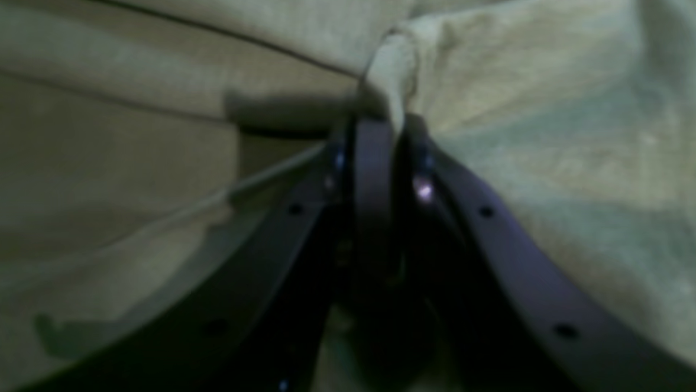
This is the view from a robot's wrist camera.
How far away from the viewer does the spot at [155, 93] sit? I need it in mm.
128 mm

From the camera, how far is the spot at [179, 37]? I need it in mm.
128 mm

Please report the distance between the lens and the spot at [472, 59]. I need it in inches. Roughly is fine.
5 in

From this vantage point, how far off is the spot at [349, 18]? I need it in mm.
122 mm

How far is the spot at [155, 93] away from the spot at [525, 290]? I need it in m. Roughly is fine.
0.12 m

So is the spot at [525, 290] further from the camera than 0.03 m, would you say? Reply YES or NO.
YES

